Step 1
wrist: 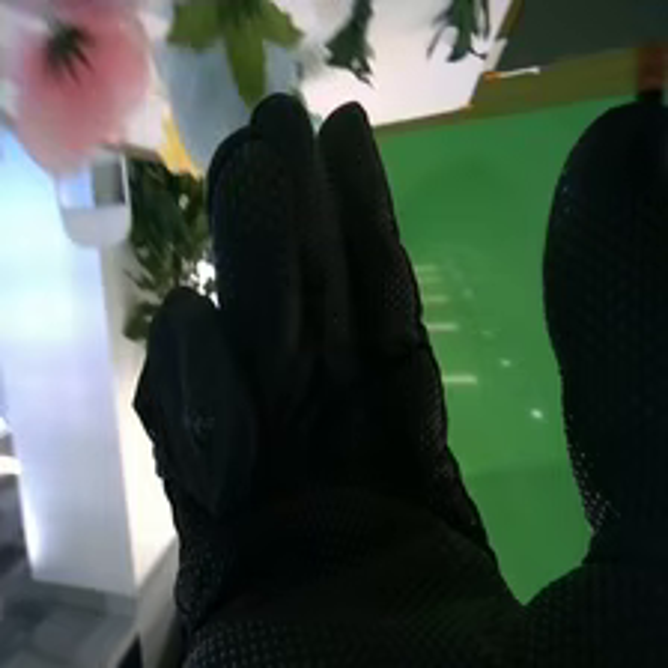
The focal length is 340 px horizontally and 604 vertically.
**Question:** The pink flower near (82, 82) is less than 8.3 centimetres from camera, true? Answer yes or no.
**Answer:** No

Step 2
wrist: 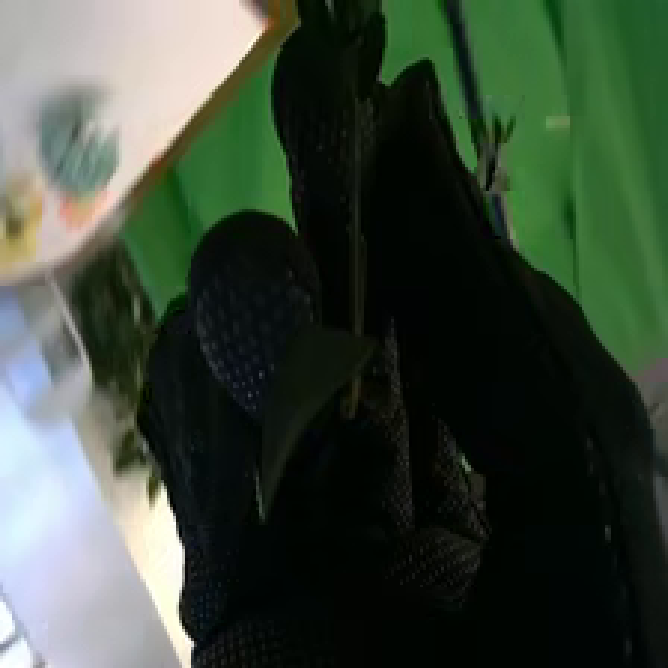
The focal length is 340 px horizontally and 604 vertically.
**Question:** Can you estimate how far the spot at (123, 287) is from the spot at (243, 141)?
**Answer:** 197 centimetres

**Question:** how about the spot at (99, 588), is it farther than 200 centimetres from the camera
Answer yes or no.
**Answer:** Yes

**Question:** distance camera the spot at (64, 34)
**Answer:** 18 centimetres

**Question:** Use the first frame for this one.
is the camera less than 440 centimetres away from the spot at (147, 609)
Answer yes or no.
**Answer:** Yes

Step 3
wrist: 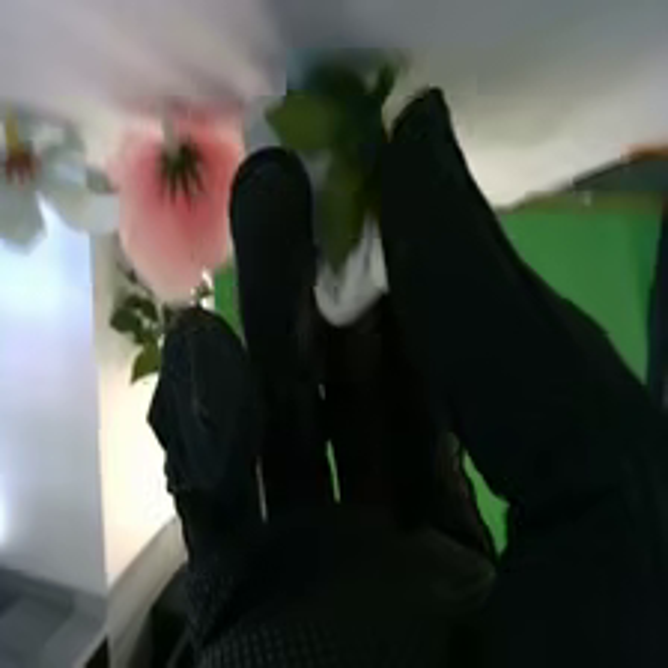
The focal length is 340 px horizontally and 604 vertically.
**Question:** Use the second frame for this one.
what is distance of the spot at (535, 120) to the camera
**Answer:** 118 centimetres

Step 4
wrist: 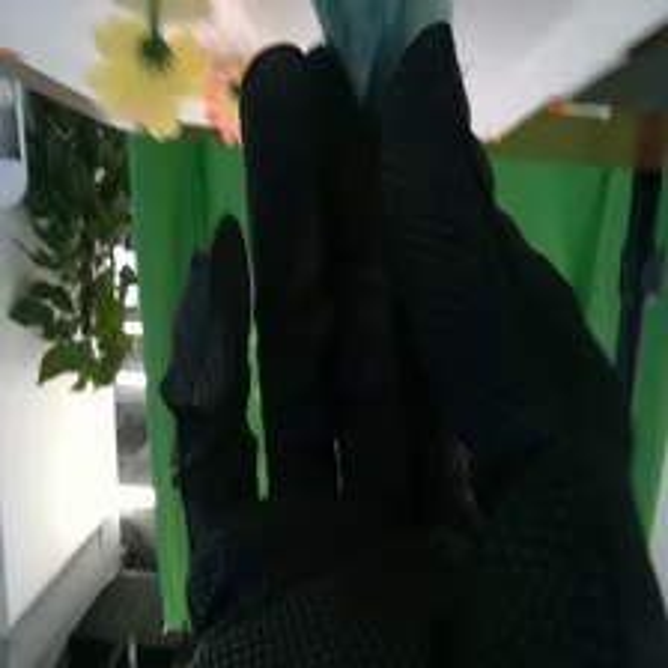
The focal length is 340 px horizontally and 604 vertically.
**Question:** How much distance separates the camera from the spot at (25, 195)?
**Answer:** 213 centimetres

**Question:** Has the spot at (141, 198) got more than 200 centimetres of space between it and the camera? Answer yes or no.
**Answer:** No

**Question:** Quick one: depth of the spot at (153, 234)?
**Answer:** 120 centimetres

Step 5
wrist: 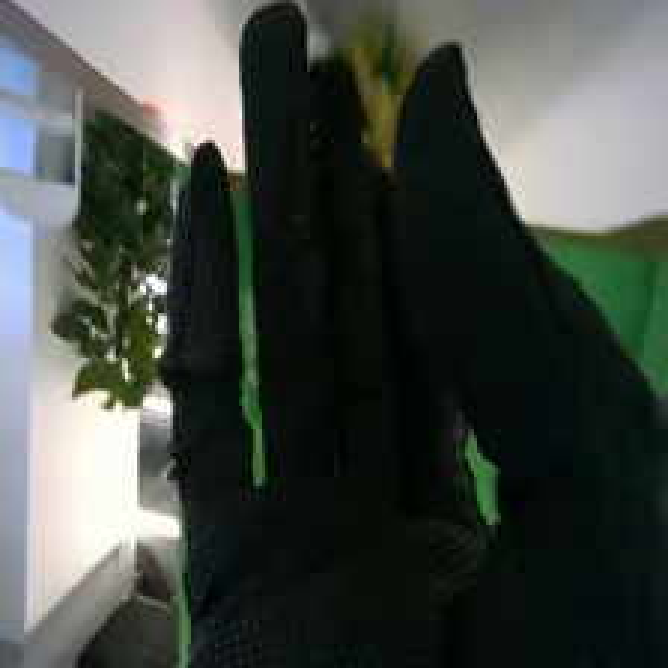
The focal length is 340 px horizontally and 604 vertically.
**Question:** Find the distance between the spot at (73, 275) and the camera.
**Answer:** 235 centimetres

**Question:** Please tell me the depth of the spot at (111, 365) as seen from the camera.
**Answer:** 248 centimetres

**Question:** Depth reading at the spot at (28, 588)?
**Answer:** 223 centimetres

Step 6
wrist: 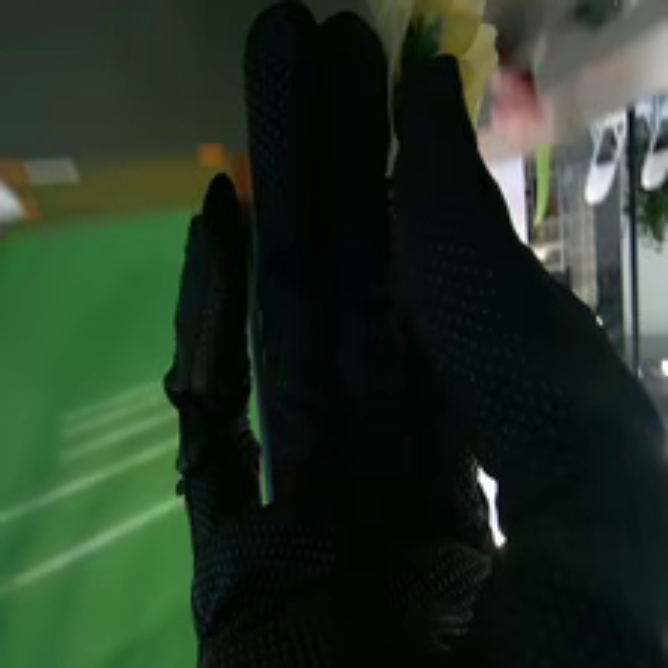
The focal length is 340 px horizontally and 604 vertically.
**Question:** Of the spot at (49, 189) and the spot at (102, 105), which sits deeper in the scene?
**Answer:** The spot at (49, 189)

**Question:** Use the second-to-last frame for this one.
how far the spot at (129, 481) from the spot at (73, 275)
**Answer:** 136 centimetres

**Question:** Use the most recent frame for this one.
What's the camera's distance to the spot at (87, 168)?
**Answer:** 23 centimetres

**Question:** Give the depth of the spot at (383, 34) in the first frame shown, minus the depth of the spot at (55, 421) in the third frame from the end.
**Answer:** -234 centimetres

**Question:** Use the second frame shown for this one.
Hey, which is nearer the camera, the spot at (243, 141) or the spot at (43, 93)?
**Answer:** The spot at (43, 93)

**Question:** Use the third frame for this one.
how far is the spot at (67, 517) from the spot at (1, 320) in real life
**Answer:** 93 centimetres

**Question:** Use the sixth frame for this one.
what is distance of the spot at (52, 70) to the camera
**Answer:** 15 centimetres

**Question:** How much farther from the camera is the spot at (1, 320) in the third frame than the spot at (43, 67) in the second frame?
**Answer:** 226 centimetres

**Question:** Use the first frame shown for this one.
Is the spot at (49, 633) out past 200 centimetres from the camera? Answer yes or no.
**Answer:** Yes

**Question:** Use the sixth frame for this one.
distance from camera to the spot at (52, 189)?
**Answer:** 24 centimetres

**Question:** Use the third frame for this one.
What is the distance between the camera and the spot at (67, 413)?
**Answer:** 248 centimetres

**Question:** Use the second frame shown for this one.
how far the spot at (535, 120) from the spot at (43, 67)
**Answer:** 136 centimetres

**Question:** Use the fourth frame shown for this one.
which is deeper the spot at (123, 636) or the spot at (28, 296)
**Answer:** The spot at (123, 636)

